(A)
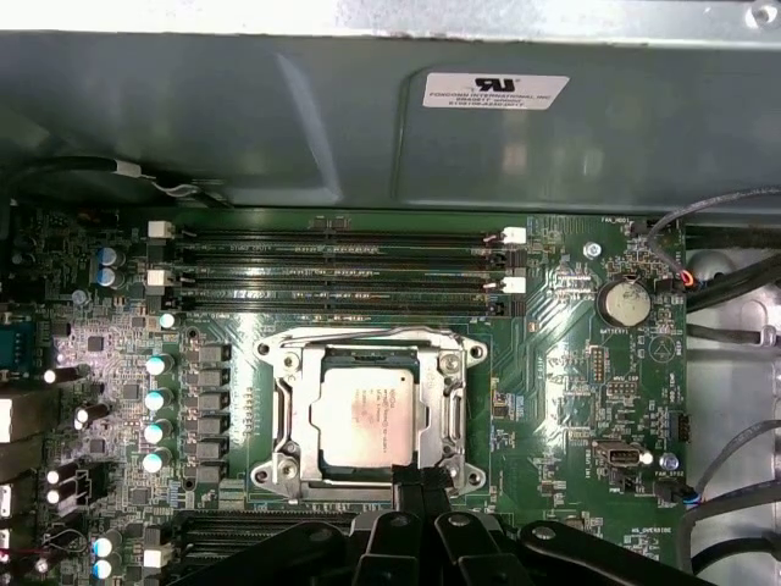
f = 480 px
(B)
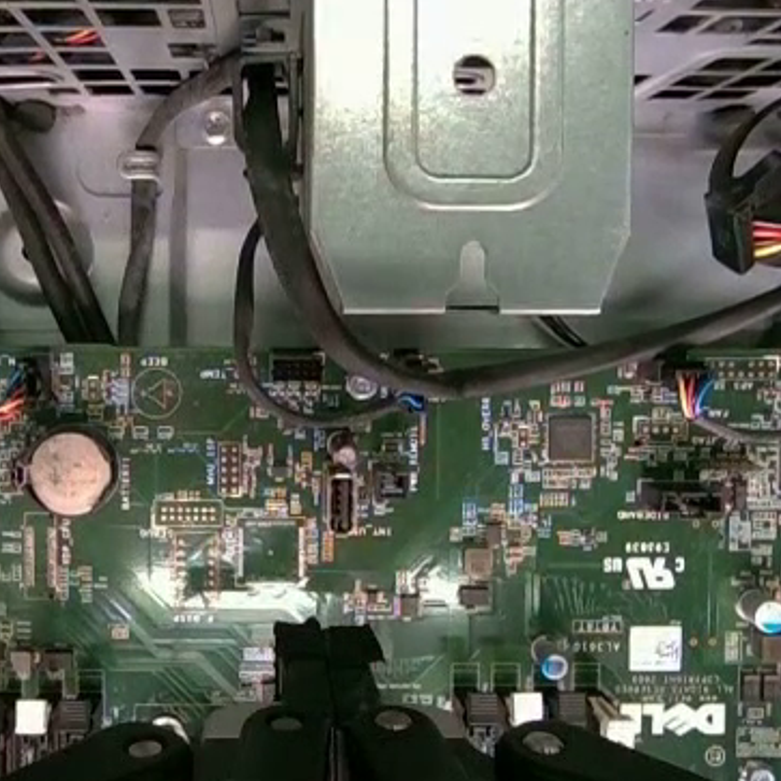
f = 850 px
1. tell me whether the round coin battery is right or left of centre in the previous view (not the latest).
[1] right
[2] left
1
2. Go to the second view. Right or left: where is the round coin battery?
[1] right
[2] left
2
